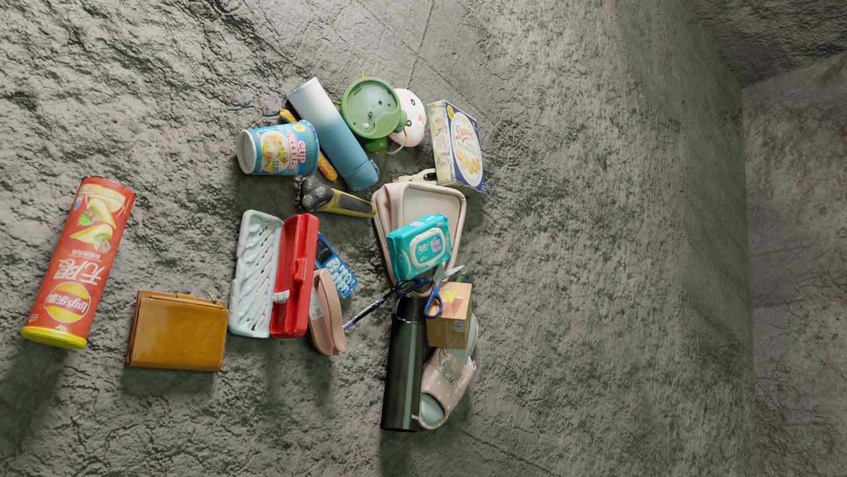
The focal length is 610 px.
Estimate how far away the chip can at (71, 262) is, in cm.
77.2
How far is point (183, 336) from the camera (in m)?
0.843
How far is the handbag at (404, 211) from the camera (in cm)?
121.1
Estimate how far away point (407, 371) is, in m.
1.077
